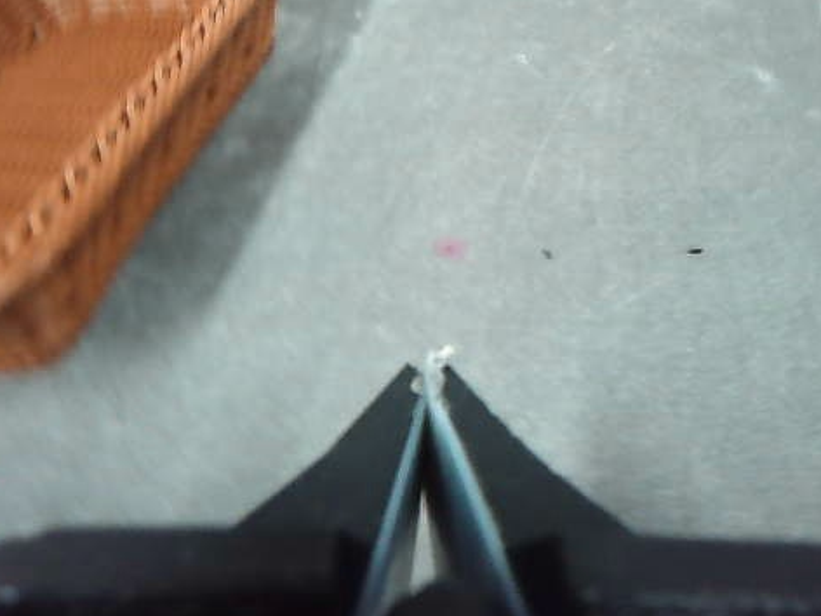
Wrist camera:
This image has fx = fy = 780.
if the hand moves 49 centimetres straight ahead, does it still fall short of the wicker basket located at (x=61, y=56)
[A] No
[B] Yes
Answer:
A
Give me the in-plane correction for aiming the gripper at the wicker basket.
[A] 19.7 centimetres right, 0.7 centimetres up
[B] 19.7 centimetres left, 0.7 centimetres up
Answer:
B
